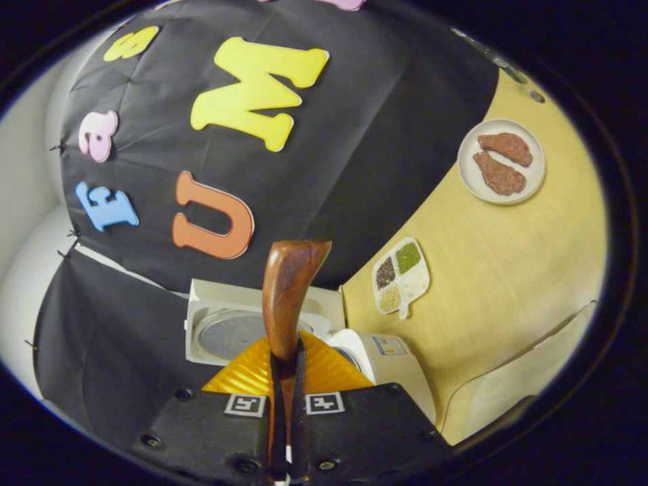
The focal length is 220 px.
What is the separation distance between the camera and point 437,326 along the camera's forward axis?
33.9 centimetres

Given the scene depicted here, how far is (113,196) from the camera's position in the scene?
49.5 centimetres

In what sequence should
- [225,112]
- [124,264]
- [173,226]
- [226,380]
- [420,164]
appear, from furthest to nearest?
[124,264] → [173,226] → [420,164] → [225,112] → [226,380]

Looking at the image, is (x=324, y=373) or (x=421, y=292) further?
(x=421, y=292)

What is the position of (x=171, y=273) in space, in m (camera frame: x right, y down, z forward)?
(-0.620, 0.145, 0.727)

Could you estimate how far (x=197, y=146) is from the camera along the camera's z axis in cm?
46.0

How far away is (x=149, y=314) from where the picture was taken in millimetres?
640

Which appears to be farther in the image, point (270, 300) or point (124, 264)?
point (124, 264)

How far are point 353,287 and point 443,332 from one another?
1.254 feet

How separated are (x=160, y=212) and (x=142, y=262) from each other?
335 millimetres

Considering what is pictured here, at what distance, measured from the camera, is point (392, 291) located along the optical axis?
0.489 m

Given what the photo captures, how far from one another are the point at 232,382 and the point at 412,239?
51.0cm

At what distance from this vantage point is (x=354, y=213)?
0.601m

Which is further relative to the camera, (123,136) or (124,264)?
(124,264)

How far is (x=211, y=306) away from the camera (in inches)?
7.59

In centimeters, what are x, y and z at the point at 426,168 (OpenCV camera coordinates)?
(28.5, -22.3, 50.9)

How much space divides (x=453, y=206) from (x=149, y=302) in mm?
1119

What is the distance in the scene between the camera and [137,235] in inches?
23.96

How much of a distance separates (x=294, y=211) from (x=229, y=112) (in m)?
0.360

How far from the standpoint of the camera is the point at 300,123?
0.448 metres

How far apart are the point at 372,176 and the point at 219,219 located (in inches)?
18.37

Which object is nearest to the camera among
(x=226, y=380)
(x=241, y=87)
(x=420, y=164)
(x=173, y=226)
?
(x=226, y=380)

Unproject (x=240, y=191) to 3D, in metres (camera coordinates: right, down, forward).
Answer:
(-0.225, -0.164, 0.553)
